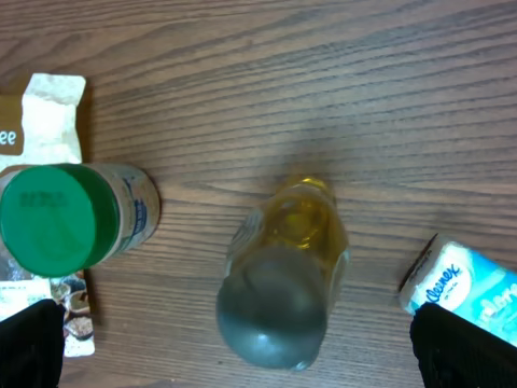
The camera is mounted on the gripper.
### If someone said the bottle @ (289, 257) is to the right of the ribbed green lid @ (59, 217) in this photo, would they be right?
Yes.

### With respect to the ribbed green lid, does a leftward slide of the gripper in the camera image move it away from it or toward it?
Toward it.

